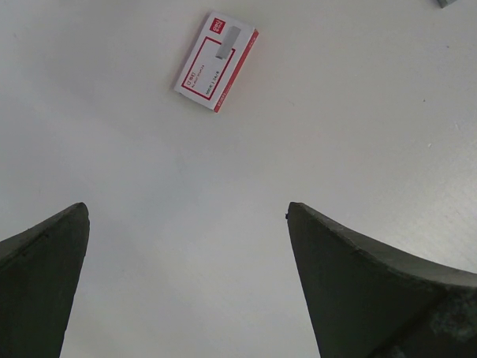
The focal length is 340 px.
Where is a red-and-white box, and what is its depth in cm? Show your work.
Pixel: (228, 36)
Opposite edges: (194, 100), (236, 19)
Span in pixels = sqrt((236 - 194)**2 + (100 - 19)**2) = 91 px
True span ~ 6.8 cm
Distance from the camera = focal length * true span / span in pixels = 340 * 6.8 / 91 = 25.4 cm
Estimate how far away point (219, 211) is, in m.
0.277
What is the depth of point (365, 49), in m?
0.241
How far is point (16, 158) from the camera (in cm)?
33.2
